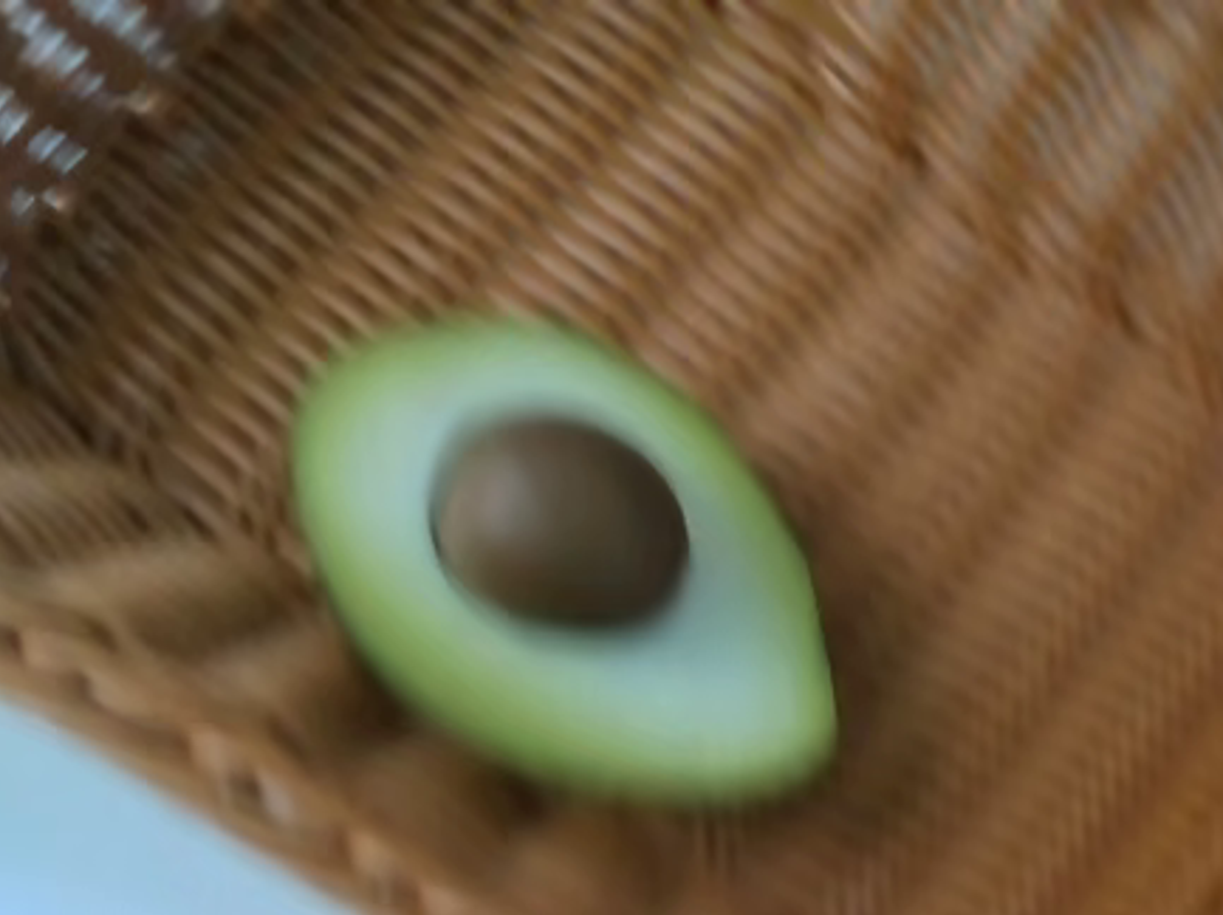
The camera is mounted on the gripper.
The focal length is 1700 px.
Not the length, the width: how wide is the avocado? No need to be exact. 8 cm
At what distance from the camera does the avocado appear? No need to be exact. 25 cm
